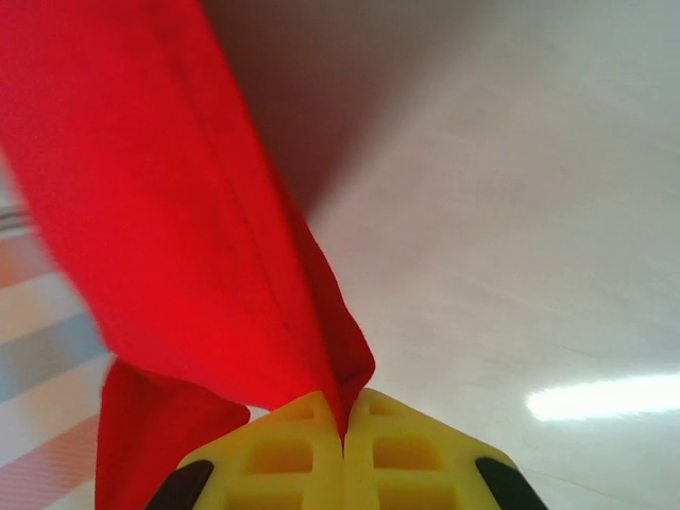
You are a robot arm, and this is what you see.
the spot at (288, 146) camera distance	27.9 cm
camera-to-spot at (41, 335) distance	70.7 cm
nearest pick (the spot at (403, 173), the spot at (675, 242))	The spot at (675, 242)
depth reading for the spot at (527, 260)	19.8 cm
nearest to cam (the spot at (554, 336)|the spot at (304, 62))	The spot at (554, 336)
